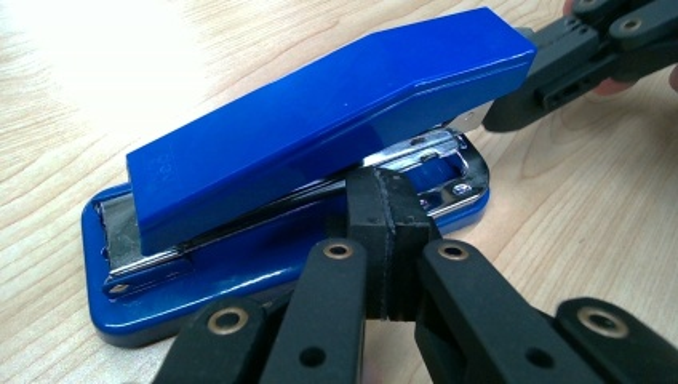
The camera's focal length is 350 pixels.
Q: Tell me how far it is between the stapler at (320, 144) and pixel (139, 72).
A: around 12.2 cm
Q: Tell me how far it is between pixel (165, 333) and pixel (531, 298).
A: around 11.4 cm
Q: Tell me how far it is between pixel (410, 74) and pixel (480, 184).
A: around 5.5 cm
Q: Tell me how far it is between pixel (194, 77) and pixel (139, 263).
A: around 10.0 cm
Q: the camera and pixel (480, 184) less than 23 cm apart?
A: yes
Q: Checking: how far is the stapler at (320, 144) from my camera right now?
A: around 8.1 cm
Q: I'd like the distance from the camera to pixel (139, 72).
A: around 15.6 cm
